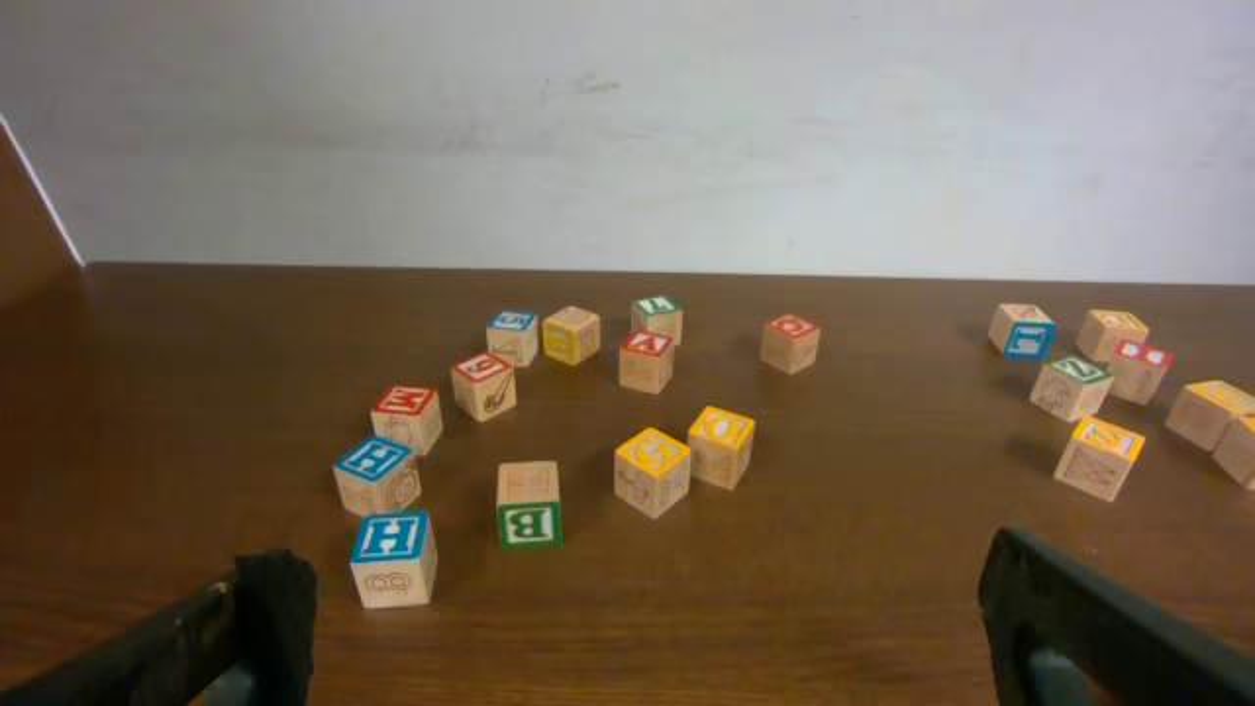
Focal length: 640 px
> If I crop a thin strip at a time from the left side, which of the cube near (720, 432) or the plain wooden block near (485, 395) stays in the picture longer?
the cube
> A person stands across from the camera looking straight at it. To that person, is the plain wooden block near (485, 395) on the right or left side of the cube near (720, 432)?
right
